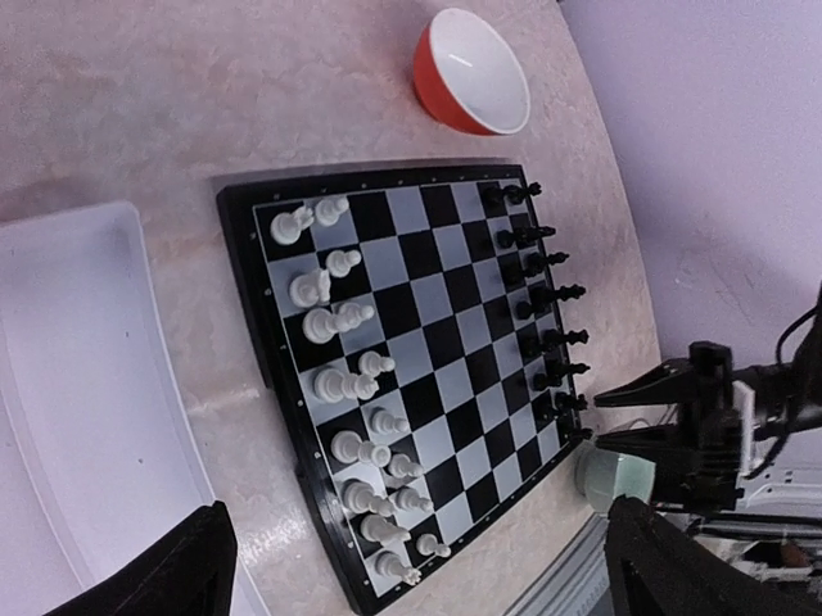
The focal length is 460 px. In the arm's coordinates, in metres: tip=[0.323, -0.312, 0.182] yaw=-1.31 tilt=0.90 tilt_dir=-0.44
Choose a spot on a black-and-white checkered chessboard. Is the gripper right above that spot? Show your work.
Black-and-white checkered chessboard: at (420, 225)
Going straight down, the gripper lands at: (220, 451)
Gap right in the picture ≈ 0.128 m
Gap up in the picture ≈ 0.148 m
Picture right, in the arm's axes = (cos(yaw), sin(yaw)) = (cos(-1.31), sin(-1.31)) = (0.258, -0.966)
Picture up, in the arm's axes = (-sin(yaw), cos(yaw)) = (0.966, 0.258)
Move = gap right · picture right + gap up · picture up = 0.128 · (0.258, -0.966) + 0.148 · (0.966, 0.258) = (0.176, -0.085) m
Goal = tip + move = (0.323, -0.312) + (0.176, -0.085) = (0.499, -0.397) m
Length of the move = √(0.176² + (-0.085)²) = 0.195 m
Lined up (within 0.02 m)? 0.195 ≥ 0.02, so no
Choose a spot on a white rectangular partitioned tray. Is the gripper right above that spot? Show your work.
White rectangular partitioned tray: at (100, 467)
Going straight down, the gripper lands at: (220, 451)
Gap right in the picture ≈ -0.068 m
Gap up in the picture ≈ -0.009 m
Picture right, in the arm's axes = (cos(yaw), sin(yaw)) = (cos(-1.31), sin(-1.31)) = (0.258, -0.966)
Picture up, in the arm's axes = (-sin(yaw), cos(yaw)) = (0.966, 0.258)
Move = gap right · picture right + gap up · picture up = -0.068 · (0.258, -0.966) + (-0.009) · (0.966, 0.258) = (-0.026, 0.063) m
Goal = tip + move = (0.323, -0.312) + (-0.026, 0.063) = (0.297, -0.249) m
Length of the move = √((-0.026)² + 0.063²) = 0.068 m
Lined up (within 0.02 m)? 0.068 ≥ 0.02, so no
